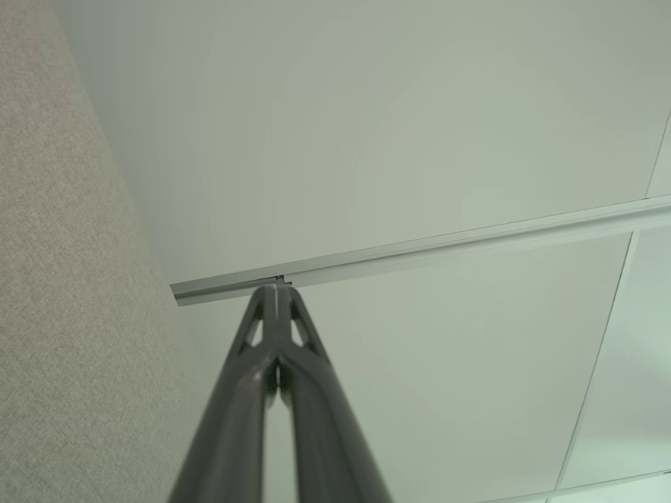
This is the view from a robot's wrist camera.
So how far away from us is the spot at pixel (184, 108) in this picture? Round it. The camera is 61 centimetres from the spot at pixel (184, 108).
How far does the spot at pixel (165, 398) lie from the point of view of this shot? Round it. I'd say 34 centimetres.
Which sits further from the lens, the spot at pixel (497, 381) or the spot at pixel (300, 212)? I think the spot at pixel (497, 381).
